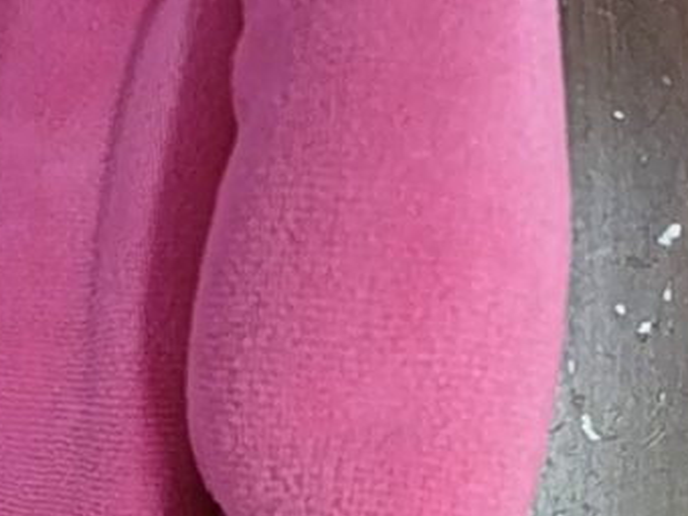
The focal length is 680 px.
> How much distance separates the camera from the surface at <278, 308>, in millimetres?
73 millimetres
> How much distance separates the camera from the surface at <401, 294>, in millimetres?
71 millimetres
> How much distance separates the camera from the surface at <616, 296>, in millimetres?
134 millimetres
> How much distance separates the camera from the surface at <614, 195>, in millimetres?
139 millimetres
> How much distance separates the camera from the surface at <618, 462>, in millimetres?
127 millimetres
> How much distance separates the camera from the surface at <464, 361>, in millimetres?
71 millimetres
